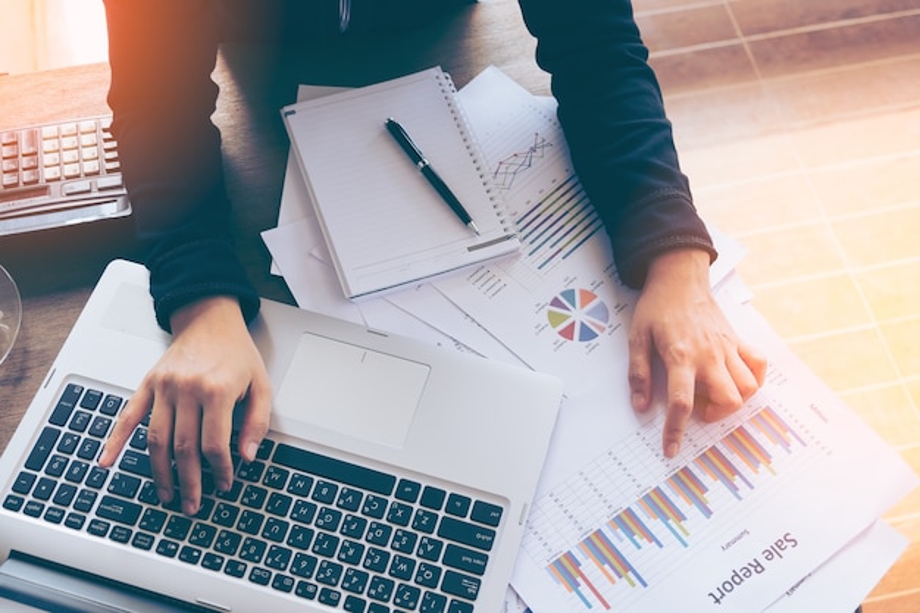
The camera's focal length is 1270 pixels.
how far away is the black pen seen at [429, 172] from the laptop key seen at [466, 534]
301 mm

Give the depth of the spiral notebook seen at [391, 185] relative to the camera.
1055 mm

Whats the length of the black pen seen at [429, 172]
121 mm

From this vantage point, how far off is the laptop key seen at [466, 534]?
947 mm

What's the biggest dimension of the laptop key seen at [466, 534]?
42 mm

Can you estimate how wide the spiral notebook seen at [391, 185] actually is?
147 mm

From the camera, how far is the black pen seen at [429, 172]?
1053 mm

